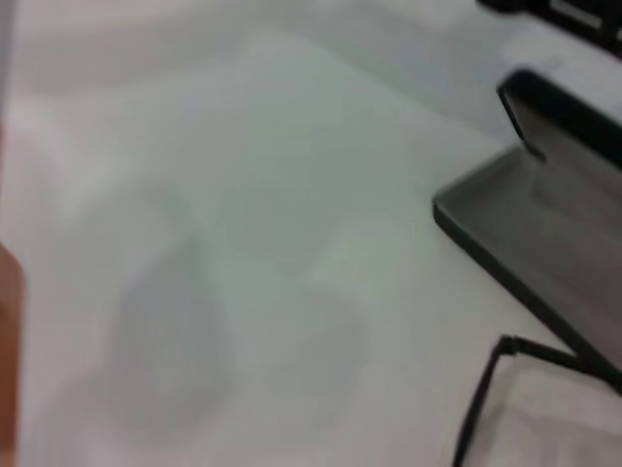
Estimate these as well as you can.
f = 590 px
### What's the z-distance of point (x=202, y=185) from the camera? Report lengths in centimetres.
36.8 cm

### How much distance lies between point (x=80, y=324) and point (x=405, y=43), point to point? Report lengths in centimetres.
27.9 cm

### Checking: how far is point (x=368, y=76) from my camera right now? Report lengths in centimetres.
40.0 cm

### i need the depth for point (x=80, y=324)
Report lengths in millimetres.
317 mm

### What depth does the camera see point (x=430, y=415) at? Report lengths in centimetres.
25.5 cm

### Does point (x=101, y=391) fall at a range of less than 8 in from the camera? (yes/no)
no

